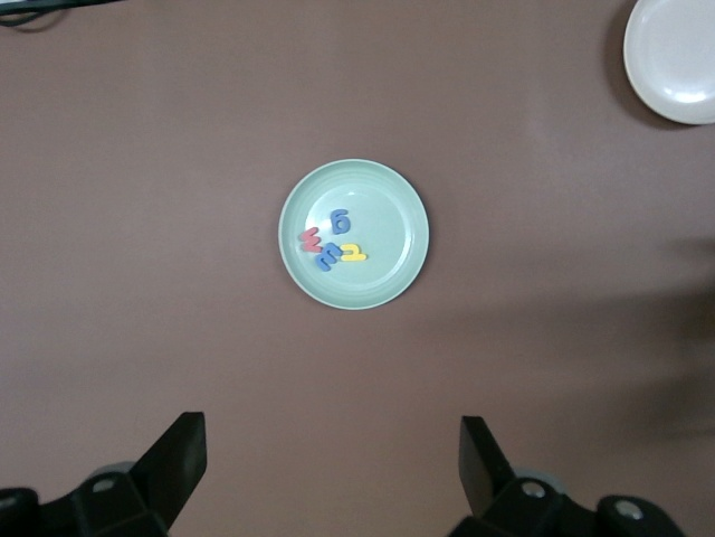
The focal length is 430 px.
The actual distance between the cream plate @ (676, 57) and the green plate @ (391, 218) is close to 0.420 metres.
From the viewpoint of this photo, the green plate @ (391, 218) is 0.591 metres away.
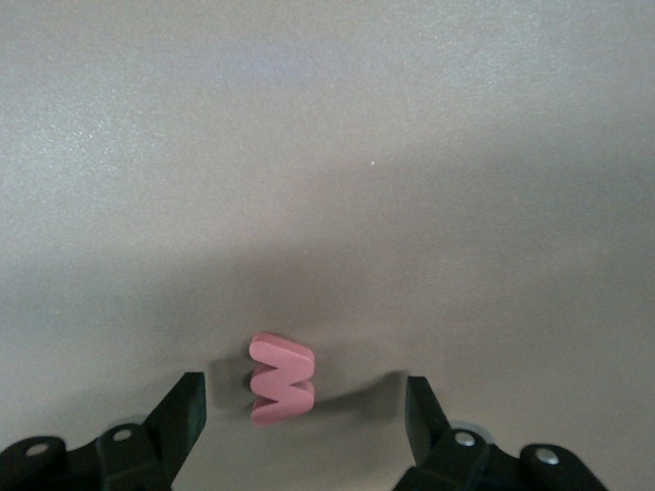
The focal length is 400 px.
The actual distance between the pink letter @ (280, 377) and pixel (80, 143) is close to 0.109 metres.
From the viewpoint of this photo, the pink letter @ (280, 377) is 0.148 metres away.
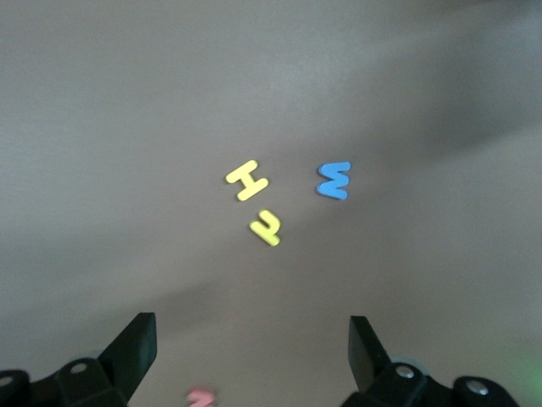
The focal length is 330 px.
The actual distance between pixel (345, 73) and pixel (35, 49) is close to 0.272 metres.
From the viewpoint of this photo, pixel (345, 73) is 0.328 metres away.
